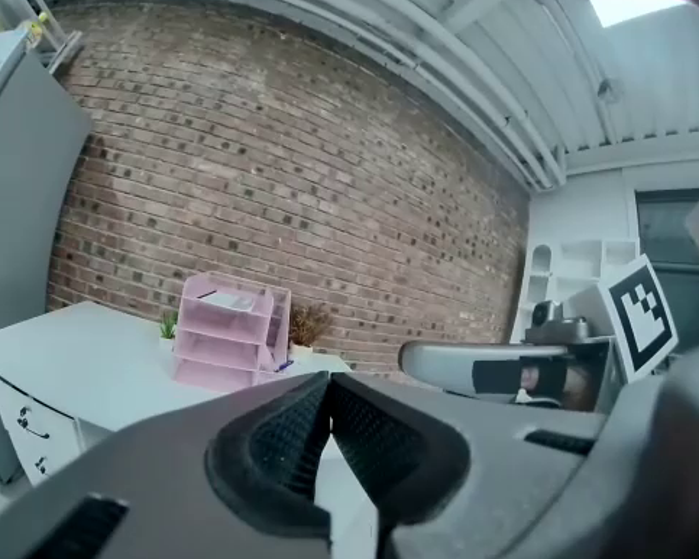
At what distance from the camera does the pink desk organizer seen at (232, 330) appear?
50.1 cm
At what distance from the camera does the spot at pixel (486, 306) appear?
172.8 cm
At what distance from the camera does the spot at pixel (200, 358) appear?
46.3 cm
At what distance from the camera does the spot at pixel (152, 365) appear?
45.7 cm
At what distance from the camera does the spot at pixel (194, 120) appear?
65.7 cm
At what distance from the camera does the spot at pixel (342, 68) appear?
93.1 cm
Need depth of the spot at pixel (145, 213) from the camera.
62.8 cm
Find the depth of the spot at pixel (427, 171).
126.6 cm
